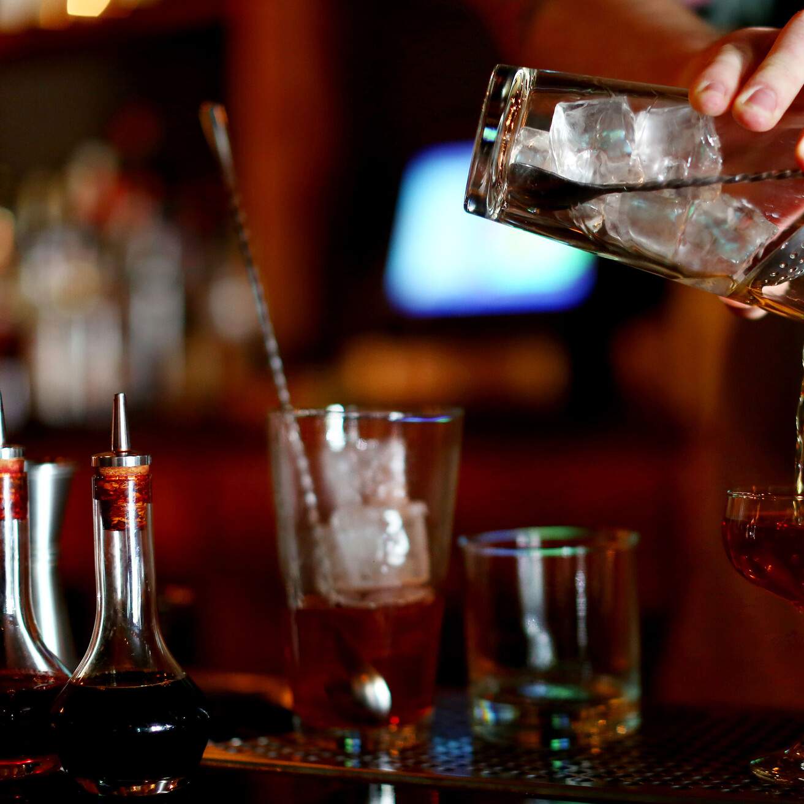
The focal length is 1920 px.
So how far away from us is the amber drink in pint glass at (x=364, y=562) in this picture? Roughly is fine. Answer: about 86 centimeters
I'd like to know the distance between the point at (x=581, y=579) and the point at (x=665, y=110). Roughly is fine. Answer: about 21 centimeters
What is the depth value of the long stirring spoon at (x=355, y=668)? Roughly is fine. Answer: about 85 centimeters
What's the distance to the point at (x=665, y=110) from the camera position? Roughly is fine. Answer: about 78 centimeters
Tell me the distance between the long stirring spoon at (x=355, y=668) and the amber drink in pint glass at (x=364, y=562). Roughly is fine. Answer: about 5 centimeters
Is it more than 100 centimeters from the camera to the point at (x=581, y=579)? (yes/no) Answer: no
How far is the point at (x=785, y=579) located from the point at (x=761, y=567)? Roughly is fine. Answer: about 1 centimeter
